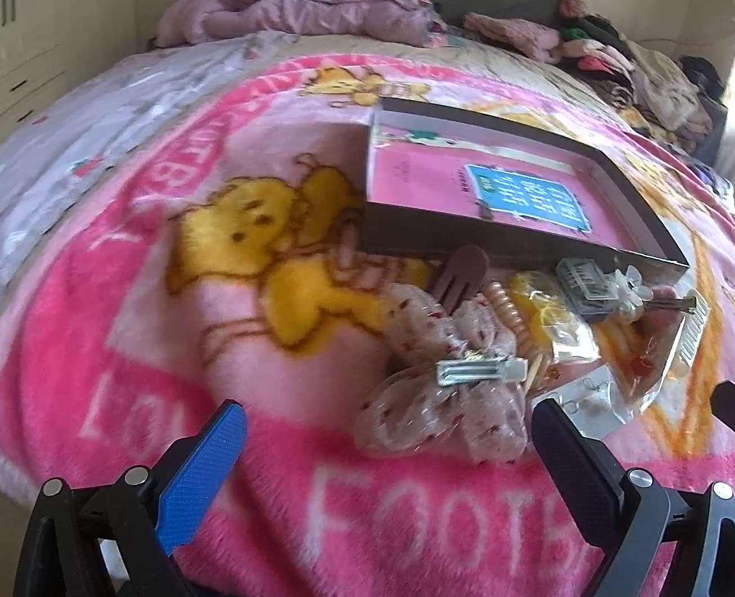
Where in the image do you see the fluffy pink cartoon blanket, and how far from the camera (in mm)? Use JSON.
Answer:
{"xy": [252, 356], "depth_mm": 169}

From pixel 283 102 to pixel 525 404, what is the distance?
459mm

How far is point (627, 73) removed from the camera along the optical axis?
103.4cm

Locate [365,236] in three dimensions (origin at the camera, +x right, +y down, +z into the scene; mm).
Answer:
(-1, -41, 224)

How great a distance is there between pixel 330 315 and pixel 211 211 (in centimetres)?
13.8

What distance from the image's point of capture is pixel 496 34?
1223 millimetres

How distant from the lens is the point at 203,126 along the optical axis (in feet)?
1.166

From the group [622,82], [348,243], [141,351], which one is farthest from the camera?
[622,82]

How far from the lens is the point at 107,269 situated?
21.1cm

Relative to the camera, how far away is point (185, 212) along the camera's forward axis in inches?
9.13

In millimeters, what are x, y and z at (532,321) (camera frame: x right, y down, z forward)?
(97, 13, 188)

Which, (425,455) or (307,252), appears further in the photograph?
(307,252)

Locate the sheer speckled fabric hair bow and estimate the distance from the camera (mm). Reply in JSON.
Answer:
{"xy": [444, 395], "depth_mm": 144}

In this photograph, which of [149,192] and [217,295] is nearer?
[217,295]

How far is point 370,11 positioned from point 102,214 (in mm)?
1208

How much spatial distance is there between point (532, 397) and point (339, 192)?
208mm

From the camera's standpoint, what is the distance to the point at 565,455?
0.258ft

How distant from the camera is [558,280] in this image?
215mm

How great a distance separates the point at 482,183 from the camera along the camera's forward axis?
300 mm
